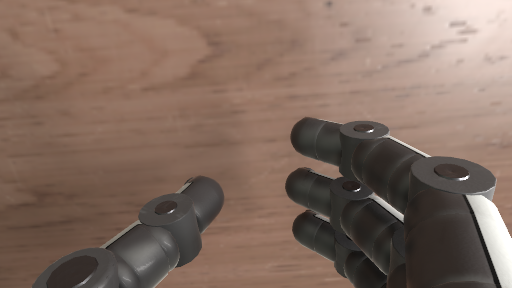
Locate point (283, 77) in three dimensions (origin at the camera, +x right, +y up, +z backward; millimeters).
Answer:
(16, 38, -177)

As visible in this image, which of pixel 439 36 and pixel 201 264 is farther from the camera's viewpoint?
pixel 201 264

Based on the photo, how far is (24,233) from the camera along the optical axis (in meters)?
0.22

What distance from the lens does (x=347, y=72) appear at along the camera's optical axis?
0.18 meters

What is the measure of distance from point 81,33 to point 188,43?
2.30 inches

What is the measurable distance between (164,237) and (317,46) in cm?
12.8

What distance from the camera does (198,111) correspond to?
0.606 feet

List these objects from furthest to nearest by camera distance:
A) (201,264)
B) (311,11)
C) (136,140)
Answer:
(201,264) → (136,140) → (311,11)

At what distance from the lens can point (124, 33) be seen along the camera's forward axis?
168mm

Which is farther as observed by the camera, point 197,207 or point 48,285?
point 197,207

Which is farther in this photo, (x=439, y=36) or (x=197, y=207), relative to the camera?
(x=439, y=36)

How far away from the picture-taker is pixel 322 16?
0.544 ft

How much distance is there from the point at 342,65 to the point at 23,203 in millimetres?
225

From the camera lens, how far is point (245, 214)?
0.693 feet

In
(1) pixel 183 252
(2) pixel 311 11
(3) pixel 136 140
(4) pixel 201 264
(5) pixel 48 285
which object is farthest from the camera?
(4) pixel 201 264

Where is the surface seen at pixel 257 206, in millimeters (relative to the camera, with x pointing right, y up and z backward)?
(1, -43, -209)

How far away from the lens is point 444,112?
0.609ft

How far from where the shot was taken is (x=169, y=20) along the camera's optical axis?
0.545ft

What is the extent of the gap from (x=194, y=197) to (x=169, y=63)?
91 millimetres

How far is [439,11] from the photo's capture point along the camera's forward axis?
0.17 meters

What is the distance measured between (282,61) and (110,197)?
0.470 ft

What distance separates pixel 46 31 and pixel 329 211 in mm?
175

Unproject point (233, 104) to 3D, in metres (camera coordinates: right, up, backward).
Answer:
(-0.013, 0.024, -0.183)
